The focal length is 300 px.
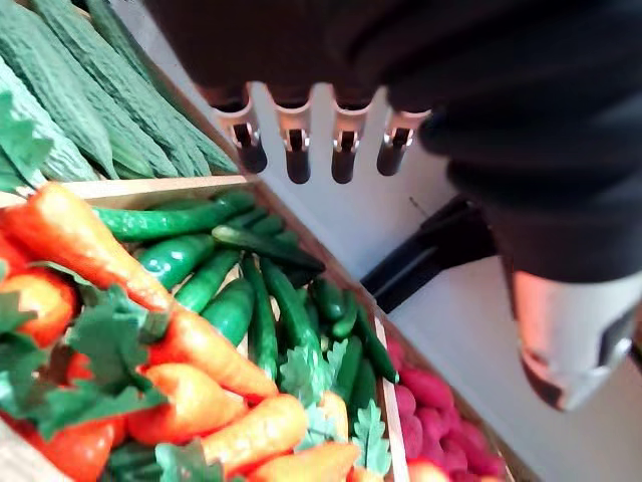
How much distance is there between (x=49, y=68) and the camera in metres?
0.256

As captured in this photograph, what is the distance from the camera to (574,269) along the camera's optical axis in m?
0.074

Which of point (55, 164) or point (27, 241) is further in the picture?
point (55, 164)

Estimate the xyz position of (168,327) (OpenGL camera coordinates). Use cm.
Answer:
(-7.9, -3.8, -14.8)

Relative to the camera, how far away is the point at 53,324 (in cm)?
12.0

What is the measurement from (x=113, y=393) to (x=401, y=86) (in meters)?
0.145

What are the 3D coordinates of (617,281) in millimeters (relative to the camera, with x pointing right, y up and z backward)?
(69, -7, -73)

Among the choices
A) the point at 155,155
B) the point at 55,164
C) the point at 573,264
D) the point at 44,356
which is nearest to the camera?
the point at 573,264

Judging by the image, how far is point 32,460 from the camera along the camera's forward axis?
0.090 meters

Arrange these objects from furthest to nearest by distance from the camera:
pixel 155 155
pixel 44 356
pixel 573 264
pixel 155 155
pixel 44 356
pixel 573 264

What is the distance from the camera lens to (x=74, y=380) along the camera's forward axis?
113mm

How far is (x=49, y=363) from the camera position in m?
0.117

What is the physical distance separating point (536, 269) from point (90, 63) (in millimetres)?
451

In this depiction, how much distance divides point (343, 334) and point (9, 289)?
0.314 metres

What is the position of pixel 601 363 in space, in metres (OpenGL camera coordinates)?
(0.091, -0.038, -0.101)

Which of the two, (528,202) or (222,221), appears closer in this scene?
(528,202)

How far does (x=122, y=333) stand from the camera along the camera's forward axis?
4.97 inches

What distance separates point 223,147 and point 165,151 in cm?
21.2

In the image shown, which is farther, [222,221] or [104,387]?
[222,221]

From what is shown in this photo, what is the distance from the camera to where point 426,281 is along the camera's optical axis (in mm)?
664

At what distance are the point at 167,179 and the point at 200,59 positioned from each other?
0.839ft

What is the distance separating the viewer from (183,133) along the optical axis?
42.9cm

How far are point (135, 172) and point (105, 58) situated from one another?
0.623ft
